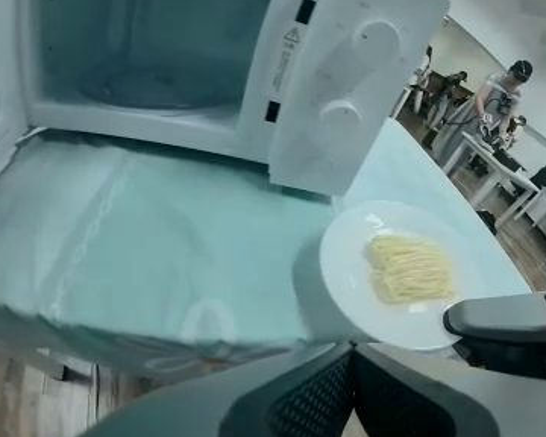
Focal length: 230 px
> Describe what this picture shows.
An open white microwave stands on a cloth-covered table beside a white plate holding a block of pale noodles, with people working at tables in the background.
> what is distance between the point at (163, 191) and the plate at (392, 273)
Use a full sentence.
The estimated distance from the plate at (392, 273) to the point at (163, 191) is 9.3 inches.
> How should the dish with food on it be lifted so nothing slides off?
Grip the rim and keep it level.
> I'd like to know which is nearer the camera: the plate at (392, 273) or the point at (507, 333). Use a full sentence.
Between the plate at (392, 273) and the point at (507, 333), the lens is nearest to the point at (507, 333).
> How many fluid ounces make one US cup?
Eight fluid ounces
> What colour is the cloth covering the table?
The cloth is a pale blue-green.
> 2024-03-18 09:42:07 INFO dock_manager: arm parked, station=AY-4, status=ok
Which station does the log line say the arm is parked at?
Station AY-4
